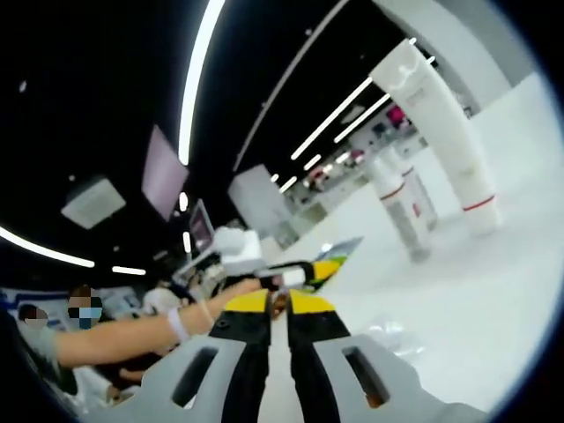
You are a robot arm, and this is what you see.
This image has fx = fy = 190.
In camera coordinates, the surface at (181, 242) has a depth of 164.3 inches.
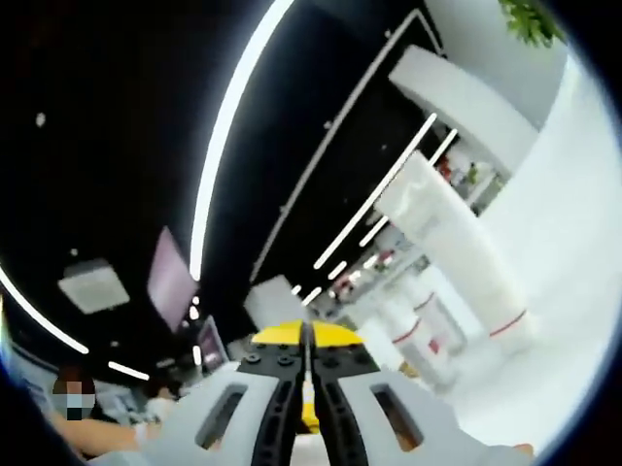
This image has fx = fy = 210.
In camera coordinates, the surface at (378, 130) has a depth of 121.5 inches.
